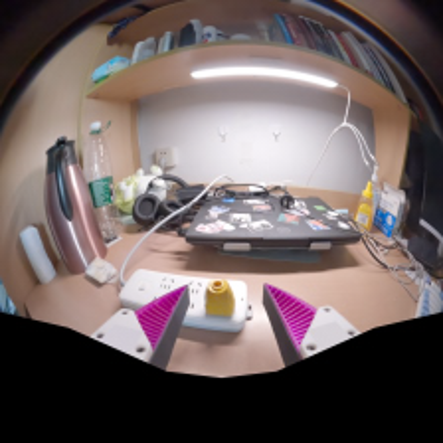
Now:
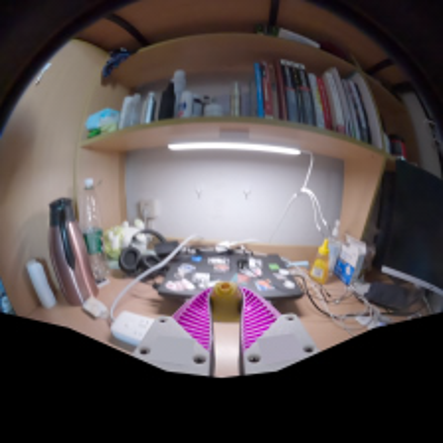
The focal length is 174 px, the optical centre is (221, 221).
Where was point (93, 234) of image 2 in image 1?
[101, 181]
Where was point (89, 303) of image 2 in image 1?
[95, 266]
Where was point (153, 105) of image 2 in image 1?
[171, 40]
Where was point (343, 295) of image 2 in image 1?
[391, 245]
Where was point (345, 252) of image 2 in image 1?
[384, 200]
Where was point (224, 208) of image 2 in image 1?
[252, 151]
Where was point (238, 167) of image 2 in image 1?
[265, 107]
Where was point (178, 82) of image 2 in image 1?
[196, 23]
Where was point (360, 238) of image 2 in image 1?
[399, 187]
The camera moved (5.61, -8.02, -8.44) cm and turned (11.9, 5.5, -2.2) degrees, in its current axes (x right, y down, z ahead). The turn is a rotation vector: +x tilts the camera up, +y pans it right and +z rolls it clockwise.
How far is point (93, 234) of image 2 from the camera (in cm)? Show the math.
In image 1: (101, 181)
Lens distortion: too large to triangulate
Depth by eye ~ 41.3 cm
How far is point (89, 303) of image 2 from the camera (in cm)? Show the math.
In image 1: (95, 266)
Lens distortion: too large to triangulate
Depth by eye ~ 30.3 cm
